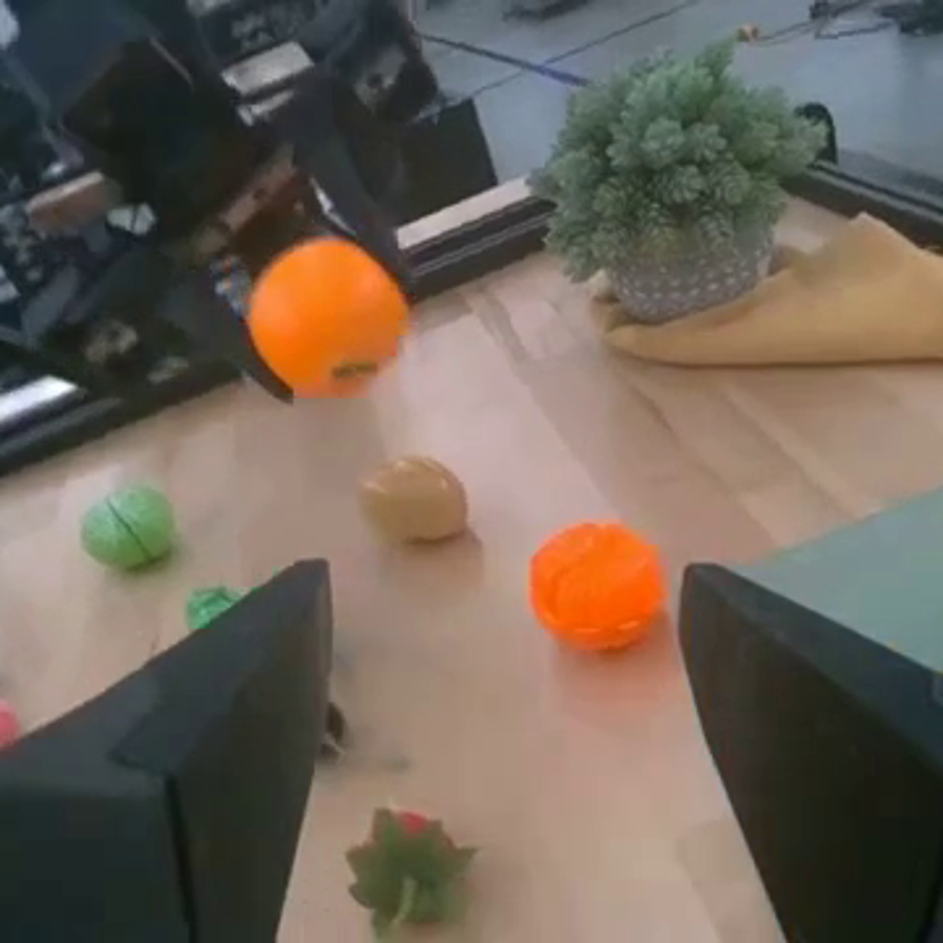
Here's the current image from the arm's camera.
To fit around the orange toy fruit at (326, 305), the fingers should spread 2.0 inches.
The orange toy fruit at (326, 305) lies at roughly 11.0 inches from the camera.
